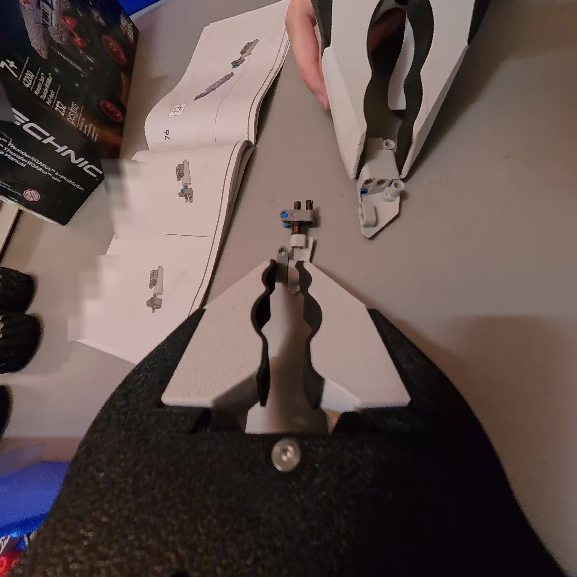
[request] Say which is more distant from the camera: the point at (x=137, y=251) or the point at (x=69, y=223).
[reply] The point at (x=69, y=223)
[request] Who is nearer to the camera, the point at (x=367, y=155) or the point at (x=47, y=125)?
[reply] The point at (x=367, y=155)
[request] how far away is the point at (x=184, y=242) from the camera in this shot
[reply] 198 millimeters
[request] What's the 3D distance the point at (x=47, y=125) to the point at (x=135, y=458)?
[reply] 310 millimeters
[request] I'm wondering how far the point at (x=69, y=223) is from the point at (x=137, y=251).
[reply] 126 millimeters
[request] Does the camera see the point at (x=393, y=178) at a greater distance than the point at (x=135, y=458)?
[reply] Yes
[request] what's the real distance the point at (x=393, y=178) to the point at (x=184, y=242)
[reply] 160 millimeters
